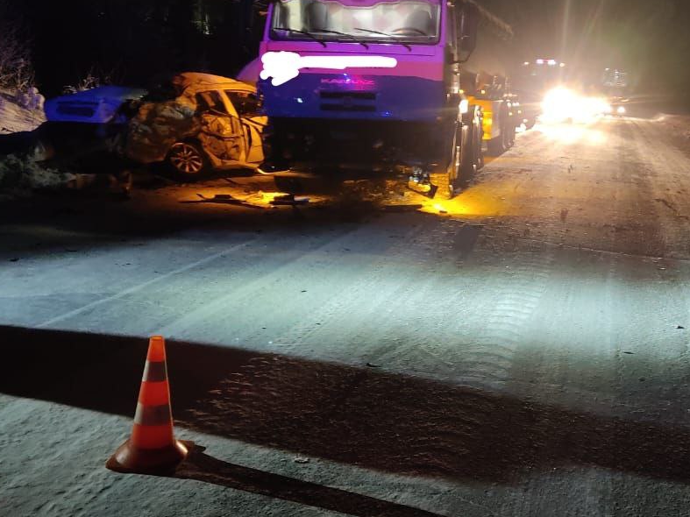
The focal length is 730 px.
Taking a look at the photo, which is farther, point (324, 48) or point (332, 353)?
point (324, 48)

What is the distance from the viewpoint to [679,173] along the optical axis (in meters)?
16.9

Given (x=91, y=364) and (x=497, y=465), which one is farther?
(x=91, y=364)

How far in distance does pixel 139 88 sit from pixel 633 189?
13.5m

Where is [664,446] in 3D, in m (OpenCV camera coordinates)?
(1.81, 1.07, 4.03)

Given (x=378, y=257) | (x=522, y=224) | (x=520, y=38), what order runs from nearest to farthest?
(x=378, y=257)
(x=522, y=224)
(x=520, y=38)

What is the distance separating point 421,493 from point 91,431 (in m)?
1.89

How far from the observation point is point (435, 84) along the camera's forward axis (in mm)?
10946

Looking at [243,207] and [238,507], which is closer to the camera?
[238,507]

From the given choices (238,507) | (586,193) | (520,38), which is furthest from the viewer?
(520,38)

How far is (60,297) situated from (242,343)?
85.4 inches

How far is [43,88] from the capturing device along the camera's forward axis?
33.1 meters

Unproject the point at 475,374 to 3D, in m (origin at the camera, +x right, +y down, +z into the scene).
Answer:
(0.91, 0.80, 5.03)

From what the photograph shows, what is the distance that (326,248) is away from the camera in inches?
353

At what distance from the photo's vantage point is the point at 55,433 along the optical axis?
13.8 ft

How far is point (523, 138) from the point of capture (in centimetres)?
2531

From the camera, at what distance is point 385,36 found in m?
11.1

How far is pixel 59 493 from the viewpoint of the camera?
3.61m

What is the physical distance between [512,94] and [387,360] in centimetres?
1848

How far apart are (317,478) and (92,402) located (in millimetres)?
1666

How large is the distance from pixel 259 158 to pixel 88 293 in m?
8.51

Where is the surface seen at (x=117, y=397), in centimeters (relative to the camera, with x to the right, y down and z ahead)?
(-138, 85, 467)

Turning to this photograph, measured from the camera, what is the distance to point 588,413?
4.45 m
